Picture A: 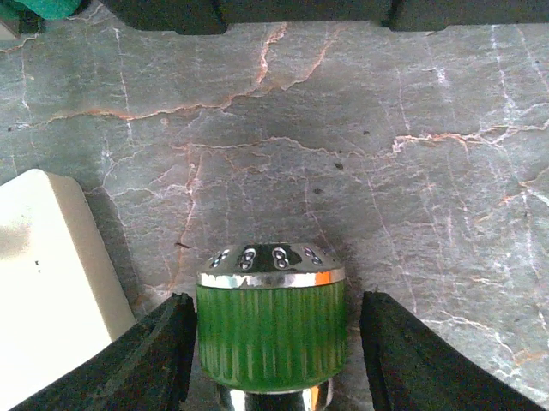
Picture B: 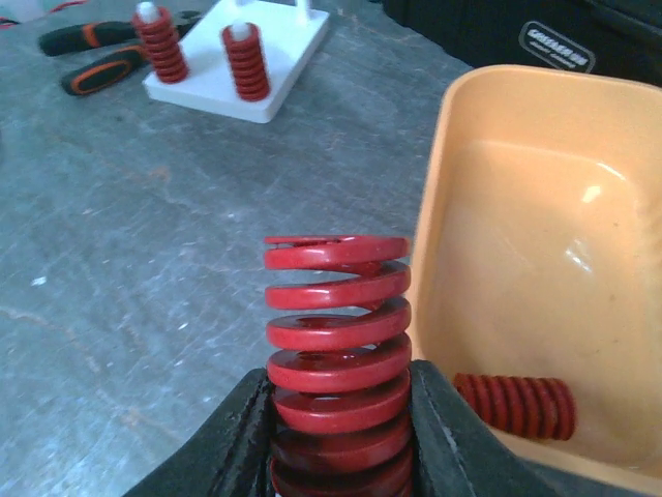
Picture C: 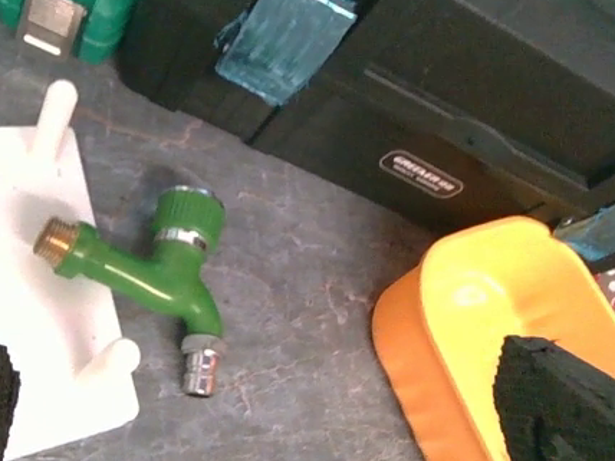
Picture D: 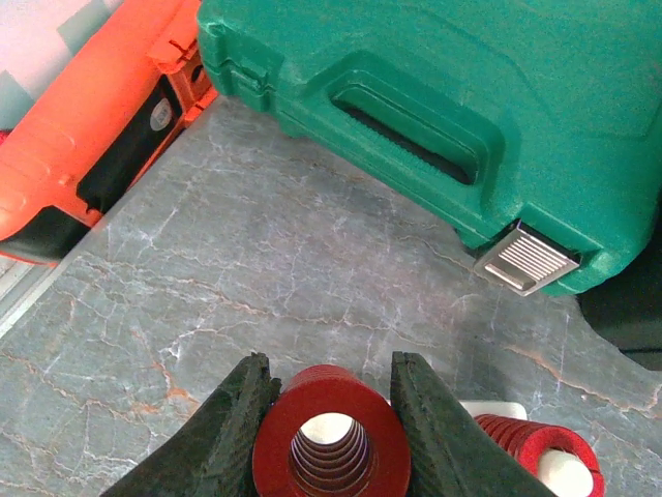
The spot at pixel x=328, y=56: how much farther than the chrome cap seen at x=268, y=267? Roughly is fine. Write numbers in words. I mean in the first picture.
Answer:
Thirty-one millimetres
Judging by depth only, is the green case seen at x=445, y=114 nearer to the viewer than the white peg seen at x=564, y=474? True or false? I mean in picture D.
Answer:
False
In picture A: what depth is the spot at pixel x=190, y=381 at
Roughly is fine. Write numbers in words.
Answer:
One hundred seven millimetres
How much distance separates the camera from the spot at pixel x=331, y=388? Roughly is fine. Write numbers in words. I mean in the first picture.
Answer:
Eighty-nine millimetres
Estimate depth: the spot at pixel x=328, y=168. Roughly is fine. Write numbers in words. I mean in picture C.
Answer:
Three hundred ninety-four millimetres
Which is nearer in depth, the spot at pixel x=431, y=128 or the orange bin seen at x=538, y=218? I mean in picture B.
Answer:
The orange bin seen at x=538, y=218
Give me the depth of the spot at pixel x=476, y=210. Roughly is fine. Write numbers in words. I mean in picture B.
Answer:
Two hundred eighty-four millimetres
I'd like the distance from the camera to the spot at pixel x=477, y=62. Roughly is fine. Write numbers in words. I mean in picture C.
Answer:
Three hundred two millimetres
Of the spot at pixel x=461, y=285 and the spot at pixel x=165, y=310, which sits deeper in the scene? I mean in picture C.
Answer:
The spot at pixel x=461, y=285
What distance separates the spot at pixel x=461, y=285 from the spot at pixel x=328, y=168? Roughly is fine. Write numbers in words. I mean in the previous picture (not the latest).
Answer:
One hundred thirty-two millimetres
